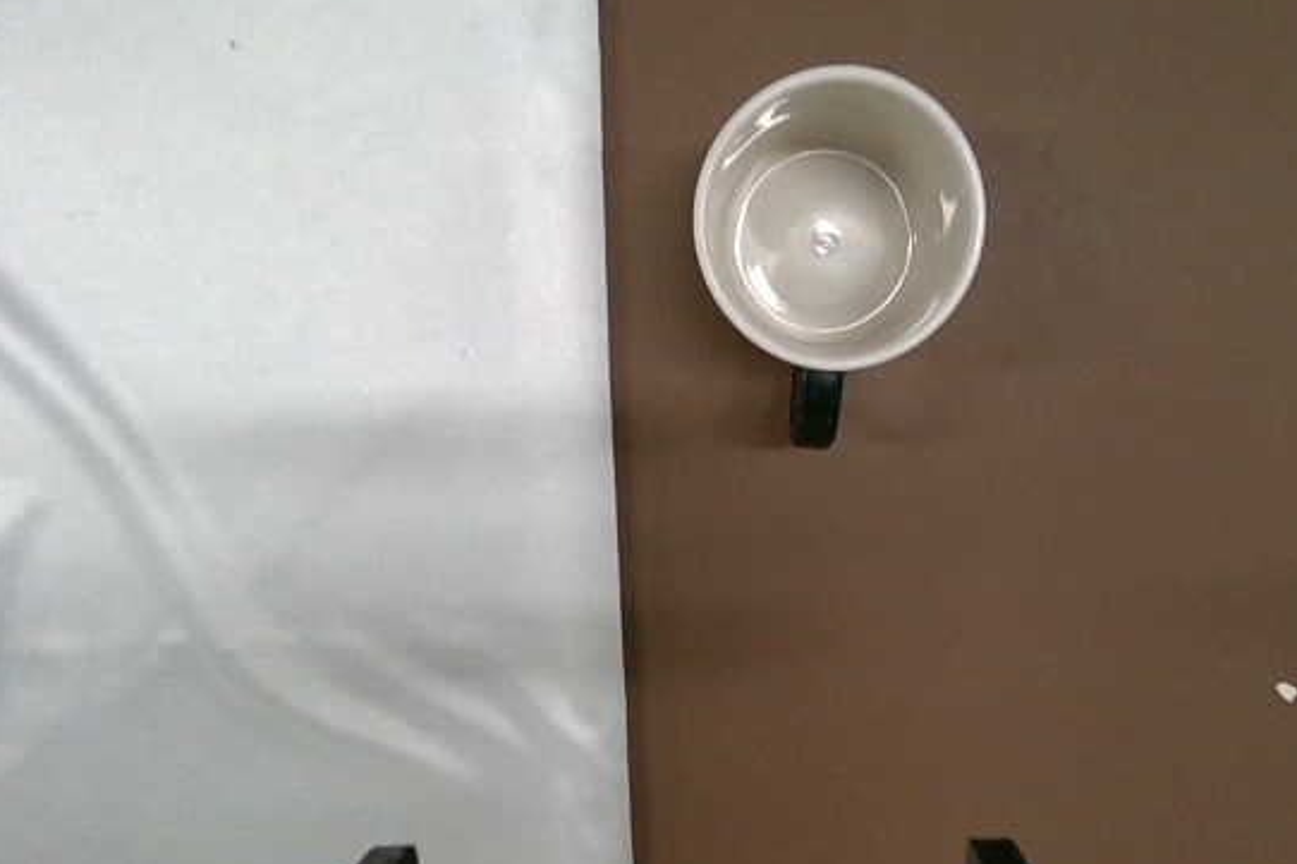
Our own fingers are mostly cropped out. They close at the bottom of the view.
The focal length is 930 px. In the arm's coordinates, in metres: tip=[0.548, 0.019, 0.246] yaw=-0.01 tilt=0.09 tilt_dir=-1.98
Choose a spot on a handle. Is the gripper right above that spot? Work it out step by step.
Handle: at (817, 388)
Where the gripper would land: (746, 539)
Gap right in the picture ≈ 0.029 m
Gap up in the picture ≈ 0.069 m
Picture right, in the arm's axes = (cos(yaw), sin(yaw)) = (cos(-0.01), sin(-0.01)) = (1.000, -0.010)
Picture up, in the arm's axes = (-sin(yaw), cos(yaw)) = (0.010, 1.000)
Move = gap right × picture right + gap up × picture up = 0.029 × (1.000, -0.010) + 0.069 × (0.010, 1.000) = (0.030, 0.069) m
Target = tip + move = (0.548, 0.019) + (0.030, 0.069) = (0.578, 0.088) m
Distance to move = √(0.030² + 0.069²) = 0.075 m
Lined up (within 0.02 m)? 0.075 ≥ 0.02, so no
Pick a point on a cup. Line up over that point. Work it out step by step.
Cup: at (838, 204)
Where the gripper would land: (746, 539)
Gap right in the picture ≈ 0.041 m
Gap up in the picture ≈ 0.140 m
Picture right, in the arm's axes = (cos(yaw), sin(yaw)) = (cos(-0.01), sin(-0.01)) = (1.000, -0.010)
Picture up, in the arm's axes = (-sin(yaw), cos(yaw)) = (0.010, 1.000)
Move = gap right × picture right + gap up × picture up = 0.041 × (1.000, -0.010) + 0.140 × (0.010, 1.000) = (0.042, 0.140) m
Target = tip + move = (0.548, 0.019) + (0.042, 0.140) = (0.590, 0.159) m
Distance to move = √(0.042² + 0.140²) = 0.146 m
Lined up before moving (within 0.02 m)? 0.146 ≥ 0.02, so no
